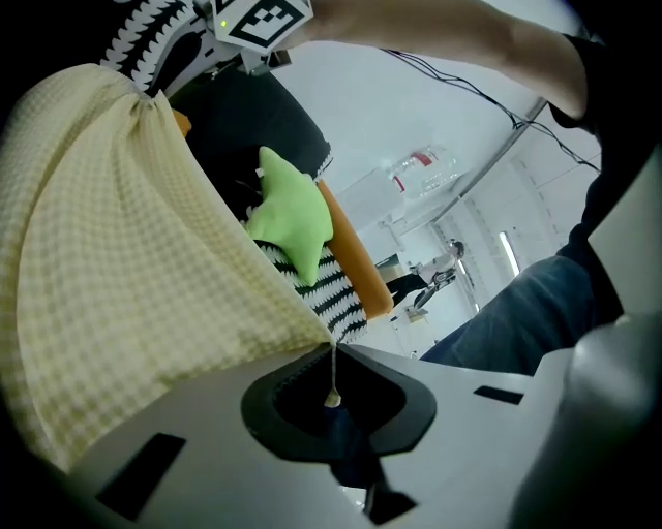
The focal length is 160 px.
- closer: pixel [420, 332] or the green star-shaped cushion at [290, 212]: the green star-shaped cushion at [290, 212]
- camera range to pixel [283, 172]: 14 inches
- larger camera distance pixel [368, 261] or pixel [383, 256]: pixel [383, 256]
- more distant of pixel [460, 297] / pixel [307, 138]: pixel [460, 297]
- the green star-shaped cushion at [290, 212] → pixel [283, 172] length: 5 inches
- pixel [289, 269] distance to camera: 15 inches
